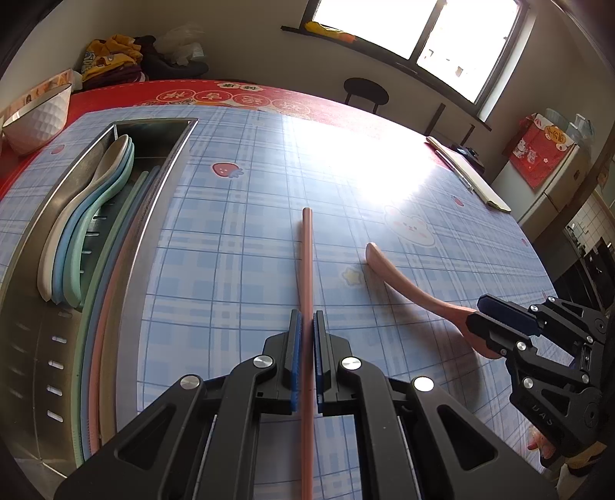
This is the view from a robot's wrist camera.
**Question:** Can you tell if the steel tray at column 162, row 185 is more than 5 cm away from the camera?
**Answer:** Yes

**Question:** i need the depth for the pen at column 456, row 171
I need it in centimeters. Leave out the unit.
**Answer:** 43.3

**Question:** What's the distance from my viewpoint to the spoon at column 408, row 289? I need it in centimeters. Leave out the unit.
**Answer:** 15.5

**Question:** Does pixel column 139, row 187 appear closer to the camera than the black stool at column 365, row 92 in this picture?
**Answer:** Yes

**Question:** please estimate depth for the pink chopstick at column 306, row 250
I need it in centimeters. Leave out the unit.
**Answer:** 15.7

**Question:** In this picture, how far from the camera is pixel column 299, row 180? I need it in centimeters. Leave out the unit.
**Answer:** 21.9

